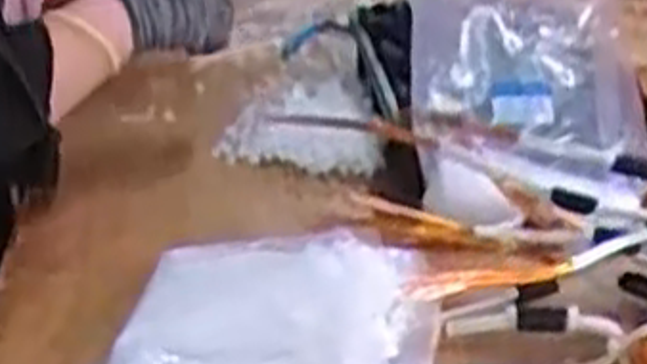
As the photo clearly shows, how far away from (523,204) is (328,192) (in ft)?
0.66

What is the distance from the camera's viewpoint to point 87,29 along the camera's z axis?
1.13m

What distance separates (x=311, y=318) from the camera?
2.566ft

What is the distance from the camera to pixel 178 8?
104.4 cm

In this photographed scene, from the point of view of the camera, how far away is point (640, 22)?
160.7cm

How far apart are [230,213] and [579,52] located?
317mm

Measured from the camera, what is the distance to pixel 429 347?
0.76 m

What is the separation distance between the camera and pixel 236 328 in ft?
2.63

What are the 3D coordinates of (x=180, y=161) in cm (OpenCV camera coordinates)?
(-11.4, -1.6, 104.4)

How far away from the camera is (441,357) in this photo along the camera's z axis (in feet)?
2.59

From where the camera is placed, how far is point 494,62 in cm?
100.1

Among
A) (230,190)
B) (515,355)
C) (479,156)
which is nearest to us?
(515,355)

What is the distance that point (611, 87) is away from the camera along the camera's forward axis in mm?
1037

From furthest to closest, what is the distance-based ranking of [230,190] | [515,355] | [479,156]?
1. [230,190]
2. [479,156]
3. [515,355]

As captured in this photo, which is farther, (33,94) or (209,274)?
(33,94)

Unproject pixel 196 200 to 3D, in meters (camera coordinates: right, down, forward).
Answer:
(-0.107, 0.015, 1.093)

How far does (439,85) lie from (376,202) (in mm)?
136

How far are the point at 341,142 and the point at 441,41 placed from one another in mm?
115

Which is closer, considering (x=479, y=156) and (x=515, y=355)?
(x=515, y=355)

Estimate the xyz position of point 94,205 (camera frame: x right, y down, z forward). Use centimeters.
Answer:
(-18.5, 2.0, 105.8)

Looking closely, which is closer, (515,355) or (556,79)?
(515,355)

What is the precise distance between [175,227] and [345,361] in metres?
0.39

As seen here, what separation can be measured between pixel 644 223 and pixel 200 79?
1.826ft
